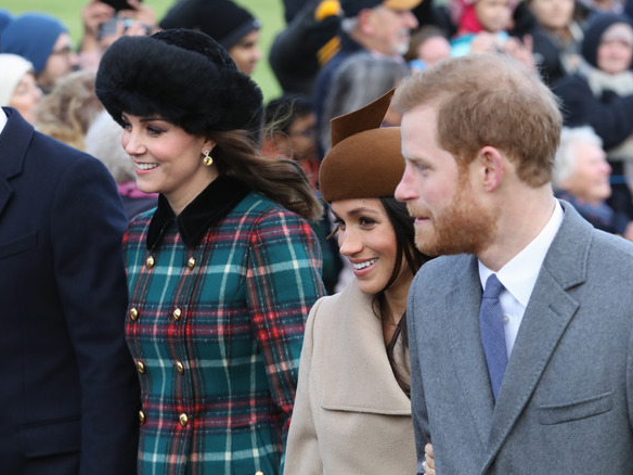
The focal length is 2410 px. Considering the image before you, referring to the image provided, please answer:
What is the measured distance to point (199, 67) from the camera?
7.30m

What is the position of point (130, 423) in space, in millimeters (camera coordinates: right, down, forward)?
(-584, 585, 7577)

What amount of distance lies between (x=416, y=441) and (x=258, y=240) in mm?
1359

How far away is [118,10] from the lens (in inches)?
677

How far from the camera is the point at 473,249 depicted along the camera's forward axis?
5260 mm

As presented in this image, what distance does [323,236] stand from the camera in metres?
12.8

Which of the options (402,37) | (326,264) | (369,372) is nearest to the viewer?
(369,372)

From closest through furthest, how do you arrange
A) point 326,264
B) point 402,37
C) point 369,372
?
point 369,372, point 326,264, point 402,37

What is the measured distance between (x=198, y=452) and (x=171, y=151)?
92 cm

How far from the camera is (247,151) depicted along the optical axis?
24.6ft

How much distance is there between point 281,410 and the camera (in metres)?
7.22

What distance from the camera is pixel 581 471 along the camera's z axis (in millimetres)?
4794

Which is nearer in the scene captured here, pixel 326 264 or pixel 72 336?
pixel 72 336

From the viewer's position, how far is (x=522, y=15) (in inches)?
753

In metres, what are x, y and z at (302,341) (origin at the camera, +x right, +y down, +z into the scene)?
(-0.04, 0.30, 7.04)

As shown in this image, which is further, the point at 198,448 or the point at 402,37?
the point at 402,37

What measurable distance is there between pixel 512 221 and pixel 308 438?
5.72ft

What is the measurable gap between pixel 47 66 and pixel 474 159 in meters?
10.4

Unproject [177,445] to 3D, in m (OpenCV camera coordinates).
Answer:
(-0.42, 0.62, 7.19)

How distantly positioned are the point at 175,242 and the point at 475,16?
10144mm

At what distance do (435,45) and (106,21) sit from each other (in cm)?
235

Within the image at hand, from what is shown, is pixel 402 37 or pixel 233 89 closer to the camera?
pixel 233 89

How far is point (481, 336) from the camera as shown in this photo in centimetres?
533
